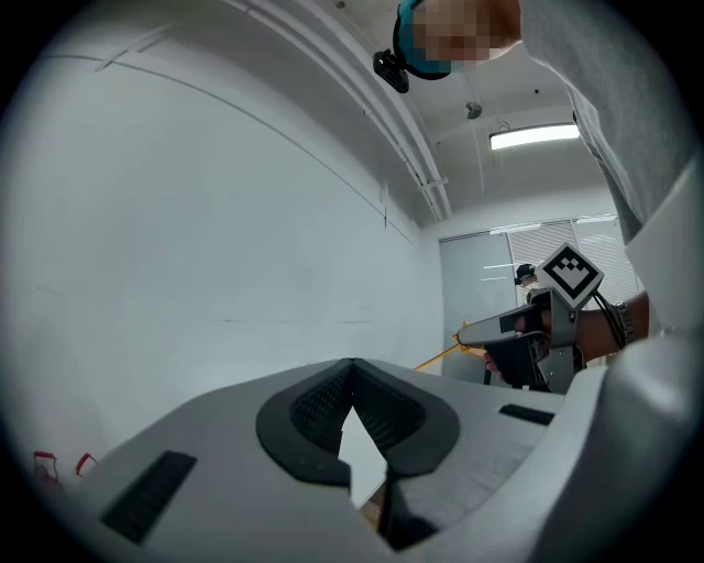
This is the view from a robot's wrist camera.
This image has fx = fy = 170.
<question>Need depth of the surface at (493, 239) from the camera. Measure in m.</question>
<answer>approx. 2.00 m</answer>
<question>Need depth of the surface at (337, 327) from the camera. Measure in m.</question>
<answer>approx. 0.98 m</answer>
<question>Need depth of the surface at (480, 212) from the camera. Measure in m.</question>
<answer>approx. 2.16 m</answer>
